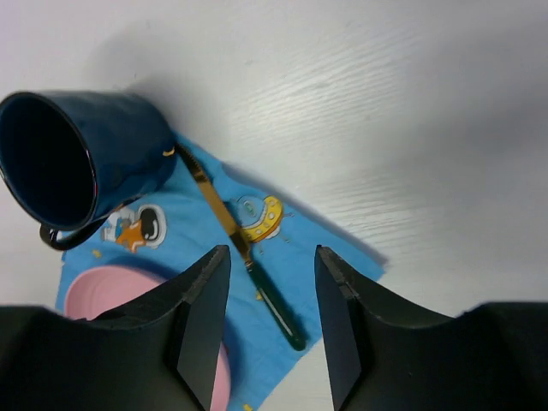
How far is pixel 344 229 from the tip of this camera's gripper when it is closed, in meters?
0.107

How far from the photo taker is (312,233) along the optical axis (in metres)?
0.251

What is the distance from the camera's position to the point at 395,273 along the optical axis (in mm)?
239

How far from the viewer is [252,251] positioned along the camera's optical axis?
0.275m

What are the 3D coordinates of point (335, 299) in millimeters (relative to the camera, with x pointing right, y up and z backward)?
(19, -29, -101)

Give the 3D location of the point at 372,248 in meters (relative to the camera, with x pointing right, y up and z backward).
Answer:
(0.072, -0.032, -0.239)

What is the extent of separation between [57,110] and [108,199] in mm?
57

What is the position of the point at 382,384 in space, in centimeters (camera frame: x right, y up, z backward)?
(2.1, -3.3, -6.2)

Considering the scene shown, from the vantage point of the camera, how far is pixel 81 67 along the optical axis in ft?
0.920

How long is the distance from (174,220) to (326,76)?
17.2 cm

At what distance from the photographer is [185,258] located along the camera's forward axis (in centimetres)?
30.1

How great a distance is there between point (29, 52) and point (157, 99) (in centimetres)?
13.9

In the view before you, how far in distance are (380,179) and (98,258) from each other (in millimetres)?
285

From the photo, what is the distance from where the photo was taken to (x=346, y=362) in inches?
3.45

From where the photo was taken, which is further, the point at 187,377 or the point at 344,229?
the point at 344,229

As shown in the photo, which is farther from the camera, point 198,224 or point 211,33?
point 198,224

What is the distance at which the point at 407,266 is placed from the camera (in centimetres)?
23.4

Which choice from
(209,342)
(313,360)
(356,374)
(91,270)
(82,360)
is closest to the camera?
(82,360)

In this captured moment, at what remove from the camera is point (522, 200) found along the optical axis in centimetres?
19.6

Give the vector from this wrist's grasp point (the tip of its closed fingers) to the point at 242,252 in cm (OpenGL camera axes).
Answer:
(-2.3, -1.8, -12.5)

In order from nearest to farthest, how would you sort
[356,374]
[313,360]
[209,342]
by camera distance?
[356,374] < [209,342] < [313,360]

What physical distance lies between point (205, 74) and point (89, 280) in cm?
24.4

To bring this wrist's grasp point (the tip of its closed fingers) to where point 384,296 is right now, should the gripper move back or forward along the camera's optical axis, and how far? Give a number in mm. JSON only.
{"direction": "back", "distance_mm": 63}

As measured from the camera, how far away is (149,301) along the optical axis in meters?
0.083

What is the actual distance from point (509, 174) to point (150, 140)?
0.231 metres

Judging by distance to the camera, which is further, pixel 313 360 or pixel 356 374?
pixel 313 360

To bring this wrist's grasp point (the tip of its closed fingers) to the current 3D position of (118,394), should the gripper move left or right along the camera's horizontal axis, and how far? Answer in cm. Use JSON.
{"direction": "left", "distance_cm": 2.5}
